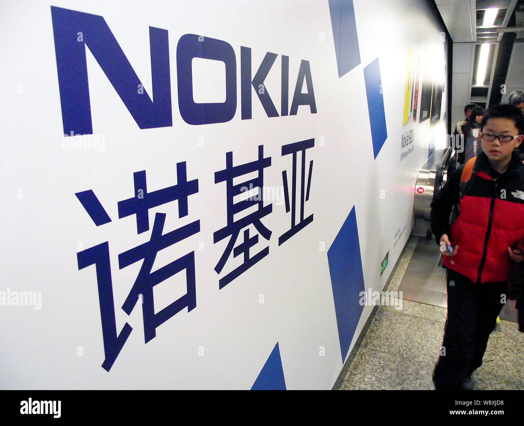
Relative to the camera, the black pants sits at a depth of 11.0 ft.
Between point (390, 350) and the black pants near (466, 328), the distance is 2.9 ft.
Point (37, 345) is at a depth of 6.1 ft.
